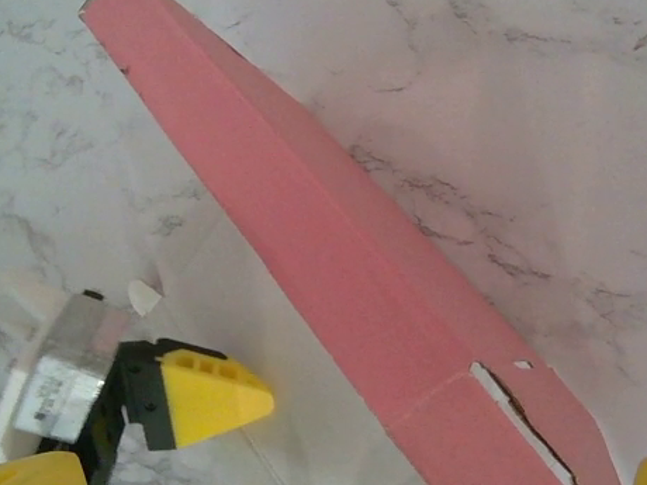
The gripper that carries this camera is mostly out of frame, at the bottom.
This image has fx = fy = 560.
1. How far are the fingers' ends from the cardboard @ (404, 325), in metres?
0.048 metres
